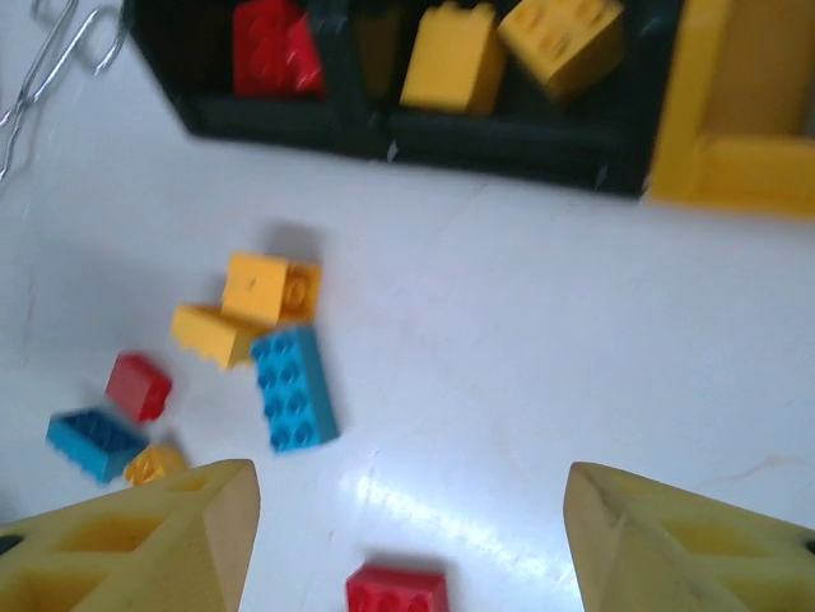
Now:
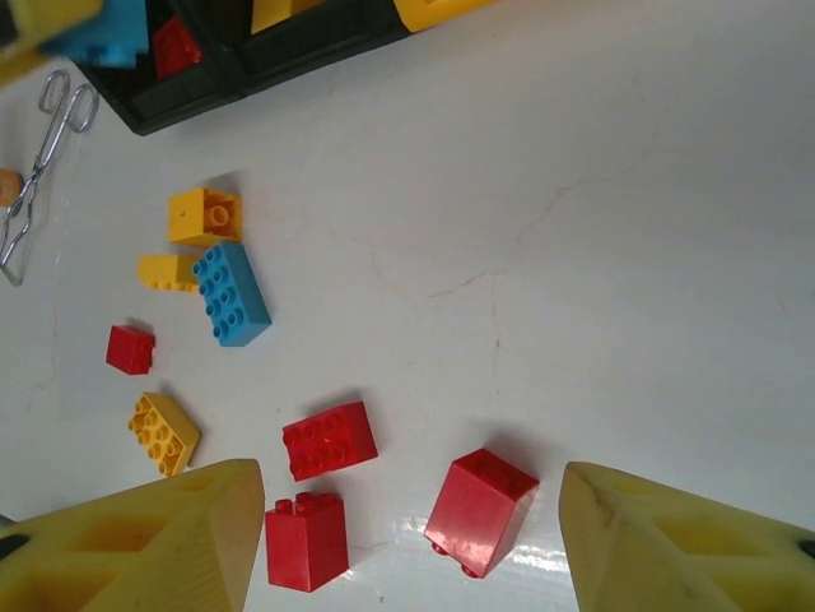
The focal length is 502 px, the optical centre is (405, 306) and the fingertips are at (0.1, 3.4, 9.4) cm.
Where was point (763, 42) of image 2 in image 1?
out of view
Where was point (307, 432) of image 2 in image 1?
[380, 608]
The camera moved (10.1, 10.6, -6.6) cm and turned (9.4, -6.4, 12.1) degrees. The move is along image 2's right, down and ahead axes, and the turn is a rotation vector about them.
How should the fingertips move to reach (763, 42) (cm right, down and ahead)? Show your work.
Match in image 1: out of view, so can't triangulate
Depth by eye ≈ 19.0 cm
Right of the camera ≈ 13.7 cm
Down from the camera ≈ -10.1 cm
Offset = (right, down, depth) - fingertips = (13.7, -10.1, 19.0) - (0.1, 3.4, 9.4) = (13.6, -13.5, 9.6) cm
Between the fingers? no
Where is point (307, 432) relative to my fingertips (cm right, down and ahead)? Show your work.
Match in image 1: (380, 608)
Lens distortion: small
With the camera's turn undone = (380, 608) rotated by (-9.4, 6.4, -12.1) degrees = (518, 728)
Parallax in y = 728 - 432 = 296 px
Pixels from centre = 728 - 306 = 422 px
Depth = (focal length × move down - pixels from centre × move ahead) / parallax = (502 × 10.6 - 422 × (-6.6)) / 296 = (5321.2 - (-2785.2)) / 296 = 8106.4 / 296 = 27.4 cm
Right of the camera = (x - centre x) × depth / focal length = (307 - 405) × 27.4 / 502 = -5.3 cm
Down from the camera = (y - centre y) × depth / focal length = (432 - 306) × 27.4 / 502 = 6.9 cm
Offset = (right, down, depth) - fingertips = (-5.3, 6.9, 27.4) - (0.1, 3.4, 9.4) = (-5.4, 3.5, 18.0) cm
Between the fingers? no
